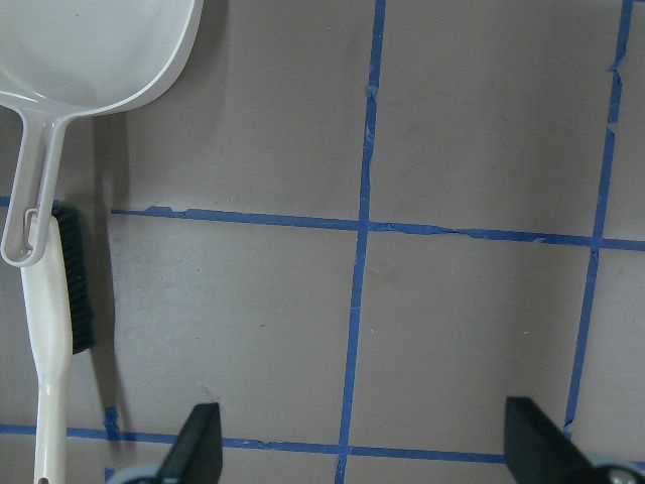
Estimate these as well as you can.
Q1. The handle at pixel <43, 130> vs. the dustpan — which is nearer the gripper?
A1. The handle is nearer.

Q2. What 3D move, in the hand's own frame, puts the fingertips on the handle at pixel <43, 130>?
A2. Move 24.5 cm to the left, 12.4 cm up and 24.0 cm forward.

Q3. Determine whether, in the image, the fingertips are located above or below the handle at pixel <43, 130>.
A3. In the image, the fingertips are below the handle at pixel <43, 130>.

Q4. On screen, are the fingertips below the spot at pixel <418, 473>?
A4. No.

